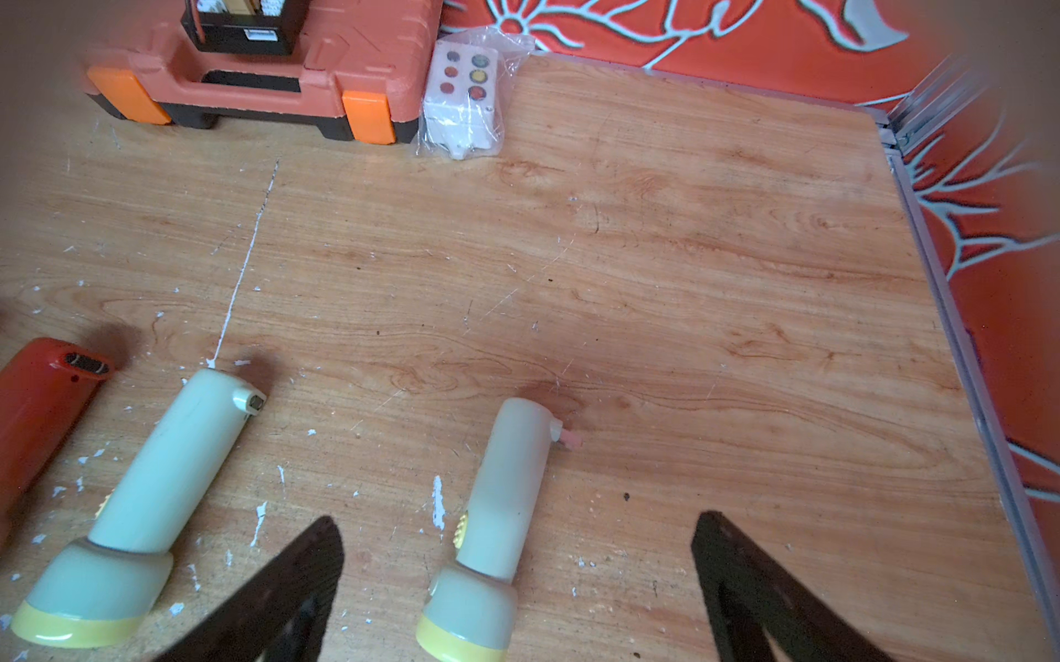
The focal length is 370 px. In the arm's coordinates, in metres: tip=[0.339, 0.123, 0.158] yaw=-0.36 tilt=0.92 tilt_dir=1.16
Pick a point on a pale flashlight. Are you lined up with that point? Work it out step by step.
Pale flashlight: at (505, 486)
Spot straight below the gripper: (506, 525)
Error right in the picture ≈ -0.001 m
Error up in the picture ≈ 0.018 m
Picture right, in the arm's axes = (cos(yaw), sin(yaw)) = (cos(-0.36), sin(-0.36)) = (0.936, -0.352)
Picture up, in the arm's axes = (-sin(yaw), cos(yaw)) = (0.352, 0.936)
Move = error right · picture right + error up · picture up = -0.001 · (0.936, -0.352) + 0.018 · (0.352, 0.936) = (0.005, 0.017) m
Target = tip + move = (0.339, 0.123) + (0.005, 0.017) = (0.344, 0.140) m
Distance to move = √(0.005² + 0.017²) = 0.018 m
Lined up (within 0.02 m)? 0.018 < 0.02, so yes
